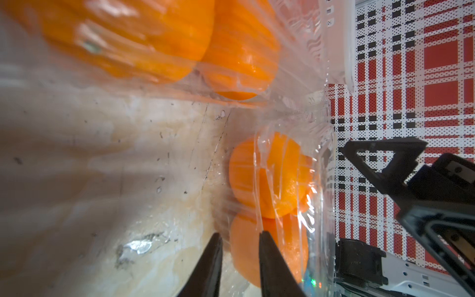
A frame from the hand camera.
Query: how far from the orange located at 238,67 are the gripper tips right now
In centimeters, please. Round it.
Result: About 10 cm.
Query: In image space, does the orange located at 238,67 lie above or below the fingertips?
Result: Above.
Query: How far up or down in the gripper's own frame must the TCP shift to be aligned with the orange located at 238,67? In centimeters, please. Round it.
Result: Up 8 cm.
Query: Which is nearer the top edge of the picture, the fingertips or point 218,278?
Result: The fingertips.
